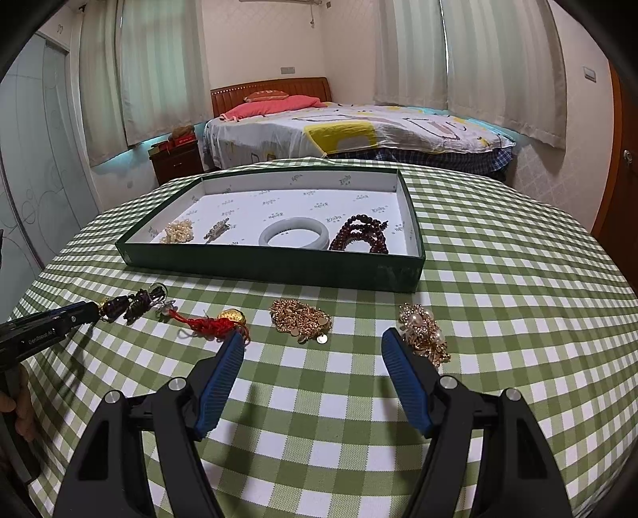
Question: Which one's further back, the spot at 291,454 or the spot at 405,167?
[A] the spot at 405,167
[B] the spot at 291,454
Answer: A

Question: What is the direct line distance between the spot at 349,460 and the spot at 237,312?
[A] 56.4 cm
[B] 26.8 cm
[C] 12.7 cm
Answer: C

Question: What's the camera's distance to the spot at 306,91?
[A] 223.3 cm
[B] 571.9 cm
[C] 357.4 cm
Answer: A

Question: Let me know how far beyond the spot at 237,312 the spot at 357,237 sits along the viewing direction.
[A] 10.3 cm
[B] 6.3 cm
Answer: B

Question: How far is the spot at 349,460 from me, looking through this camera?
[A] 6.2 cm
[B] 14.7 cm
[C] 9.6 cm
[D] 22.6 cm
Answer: C

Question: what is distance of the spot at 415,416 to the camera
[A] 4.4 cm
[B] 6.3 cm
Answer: B

